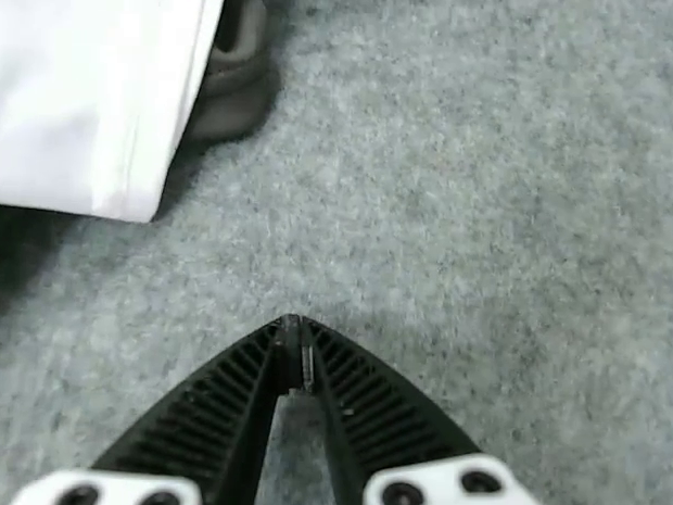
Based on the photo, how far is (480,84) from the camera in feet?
0.518

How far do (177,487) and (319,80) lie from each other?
123 millimetres

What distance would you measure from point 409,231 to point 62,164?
0.310ft

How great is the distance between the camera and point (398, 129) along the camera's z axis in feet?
0.503

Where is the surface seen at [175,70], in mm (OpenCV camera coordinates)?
(-42, -47, 127)

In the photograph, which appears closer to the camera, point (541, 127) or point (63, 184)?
point (63, 184)

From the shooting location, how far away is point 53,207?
0.408 feet

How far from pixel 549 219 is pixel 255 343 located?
9.4 centimetres

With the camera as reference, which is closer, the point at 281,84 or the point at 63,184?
the point at 63,184

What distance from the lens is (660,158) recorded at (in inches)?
6.08

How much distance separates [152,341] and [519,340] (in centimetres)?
10.2

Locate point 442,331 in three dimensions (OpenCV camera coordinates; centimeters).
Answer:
(3.0, 2.2, 14.0)

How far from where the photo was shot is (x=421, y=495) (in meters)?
0.073

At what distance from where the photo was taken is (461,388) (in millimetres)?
137

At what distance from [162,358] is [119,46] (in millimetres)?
82

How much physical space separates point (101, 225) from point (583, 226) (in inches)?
5.58

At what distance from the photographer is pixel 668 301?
144 mm

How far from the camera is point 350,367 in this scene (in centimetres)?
10.7

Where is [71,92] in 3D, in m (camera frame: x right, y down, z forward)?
(-0.065, -0.039, 0.120)

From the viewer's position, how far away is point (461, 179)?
0.493 ft
